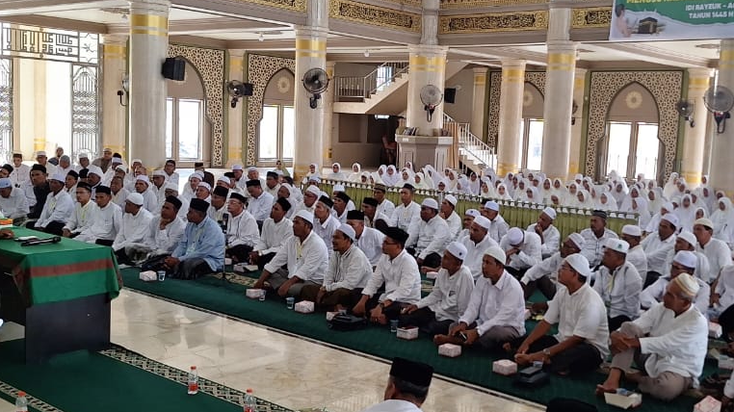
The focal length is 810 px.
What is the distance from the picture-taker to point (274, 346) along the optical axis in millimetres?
5758

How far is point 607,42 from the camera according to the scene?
12351 millimetres

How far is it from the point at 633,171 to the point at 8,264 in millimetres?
15736

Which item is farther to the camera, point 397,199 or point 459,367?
point 397,199

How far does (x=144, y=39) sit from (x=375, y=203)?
4.35 m

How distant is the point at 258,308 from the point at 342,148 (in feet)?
48.7

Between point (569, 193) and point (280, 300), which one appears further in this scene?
point (569, 193)

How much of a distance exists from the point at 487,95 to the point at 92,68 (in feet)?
30.9

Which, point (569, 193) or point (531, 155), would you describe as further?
point (531, 155)

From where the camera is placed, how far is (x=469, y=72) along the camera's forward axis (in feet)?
69.0

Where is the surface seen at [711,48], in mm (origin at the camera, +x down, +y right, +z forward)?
(-2966, 6474, 14688)

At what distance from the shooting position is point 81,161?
11.8m

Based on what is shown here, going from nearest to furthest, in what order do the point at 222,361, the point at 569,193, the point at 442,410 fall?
1. the point at 442,410
2. the point at 222,361
3. the point at 569,193

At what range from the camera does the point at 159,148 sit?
11253 millimetres

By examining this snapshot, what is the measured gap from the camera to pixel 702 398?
187 inches

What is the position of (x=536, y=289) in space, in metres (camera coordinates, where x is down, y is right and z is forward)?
(0.80, 1.61, 7.63)

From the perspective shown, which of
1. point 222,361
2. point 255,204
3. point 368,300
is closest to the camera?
point 222,361

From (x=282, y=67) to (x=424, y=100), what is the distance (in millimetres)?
6740

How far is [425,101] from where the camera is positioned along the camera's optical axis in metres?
14.1

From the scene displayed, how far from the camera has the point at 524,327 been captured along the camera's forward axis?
5.82 meters

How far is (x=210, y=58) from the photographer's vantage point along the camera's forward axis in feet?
61.8

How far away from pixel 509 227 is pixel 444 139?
5500mm

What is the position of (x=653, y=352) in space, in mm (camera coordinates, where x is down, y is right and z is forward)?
(863, 1681, 4633)
